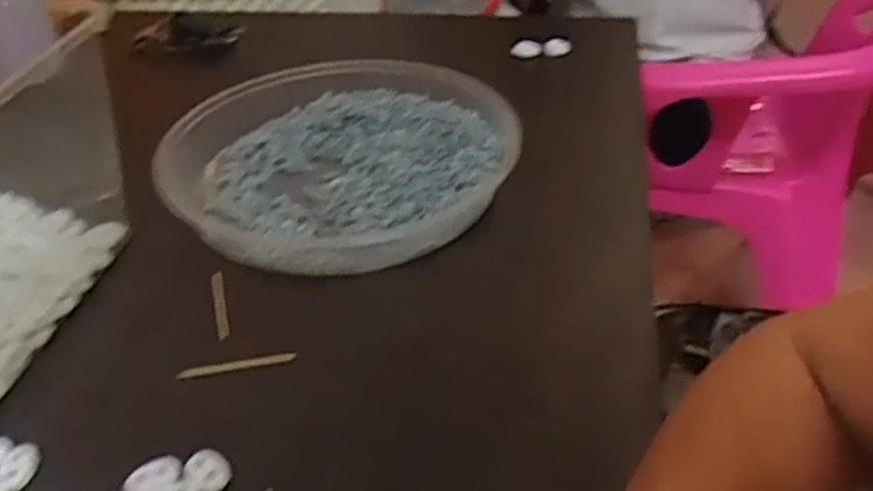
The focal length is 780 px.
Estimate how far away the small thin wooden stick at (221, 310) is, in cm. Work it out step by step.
Opposite edges: (215, 272), (224, 339)
Real span ≈ 3.8 cm
Span in pixels = sqrt((224 - 215)^2 + (339 - 272)^2) = 68 px
Depth = focal length * real span / span in pixels = 780 * 3.8 / 68 = 43.6 cm
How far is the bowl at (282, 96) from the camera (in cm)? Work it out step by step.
Opposite edges: (152, 156), (521, 153)
Real span ≈ 25.6 cm
Span in pixels = sqrt((521 - 152)^2 + (156 - 153)^2) = 369 px
Depth = focal length * real span / span in pixels = 780 * 25.6 / 369 = 54.1 cm
